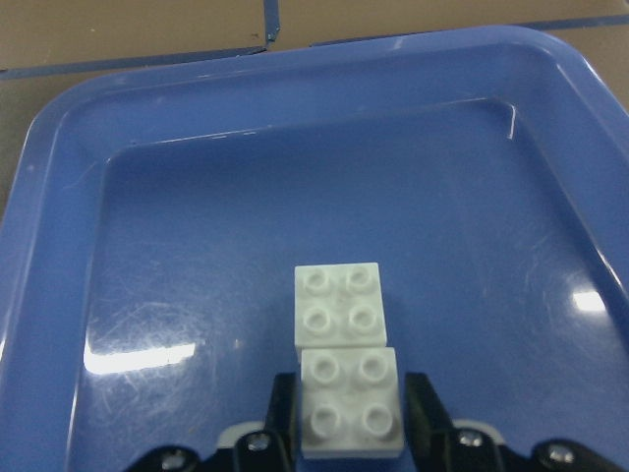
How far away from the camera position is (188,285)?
193mm

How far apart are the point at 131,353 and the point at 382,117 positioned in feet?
0.549

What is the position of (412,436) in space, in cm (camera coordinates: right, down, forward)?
(2.9, 6.5, 14.5)

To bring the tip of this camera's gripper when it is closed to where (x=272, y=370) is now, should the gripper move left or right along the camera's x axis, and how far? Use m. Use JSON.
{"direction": "left", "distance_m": 0.029}

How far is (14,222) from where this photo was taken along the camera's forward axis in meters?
0.179

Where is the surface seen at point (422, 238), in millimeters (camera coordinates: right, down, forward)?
(45, 2, 201)

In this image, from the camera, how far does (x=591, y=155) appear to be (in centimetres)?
20.0

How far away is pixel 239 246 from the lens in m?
0.203

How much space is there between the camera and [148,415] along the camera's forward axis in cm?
16.4

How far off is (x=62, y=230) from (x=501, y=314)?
18.6 cm

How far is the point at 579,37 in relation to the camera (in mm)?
279

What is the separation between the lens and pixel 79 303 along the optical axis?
18.8 centimetres

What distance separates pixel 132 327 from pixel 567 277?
0.179 meters

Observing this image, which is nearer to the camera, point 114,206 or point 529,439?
point 529,439

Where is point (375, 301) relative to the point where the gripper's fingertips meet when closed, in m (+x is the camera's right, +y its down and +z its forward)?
(0.009, -0.035, 0.005)

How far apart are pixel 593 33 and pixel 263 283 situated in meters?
0.258

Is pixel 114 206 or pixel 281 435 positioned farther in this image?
pixel 114 206

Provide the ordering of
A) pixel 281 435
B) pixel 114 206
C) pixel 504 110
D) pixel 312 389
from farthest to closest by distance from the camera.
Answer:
pixel 504 110, pixel 114 206, pixel 312 389, pixel 281 435

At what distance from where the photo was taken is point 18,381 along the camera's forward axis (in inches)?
6.04

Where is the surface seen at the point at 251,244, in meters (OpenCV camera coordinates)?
(-0.031, 0.005, 0.204)

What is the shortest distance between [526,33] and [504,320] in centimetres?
14.9

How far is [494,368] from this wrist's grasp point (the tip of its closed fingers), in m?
0.055

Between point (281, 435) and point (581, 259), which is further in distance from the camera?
point (581, 259)

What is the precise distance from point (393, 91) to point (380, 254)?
0.095 m

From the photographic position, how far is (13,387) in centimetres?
15.1

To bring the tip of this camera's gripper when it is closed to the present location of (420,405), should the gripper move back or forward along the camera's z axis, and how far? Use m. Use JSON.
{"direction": "back", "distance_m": 0.025}

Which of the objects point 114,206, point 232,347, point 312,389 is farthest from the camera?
point 114,206
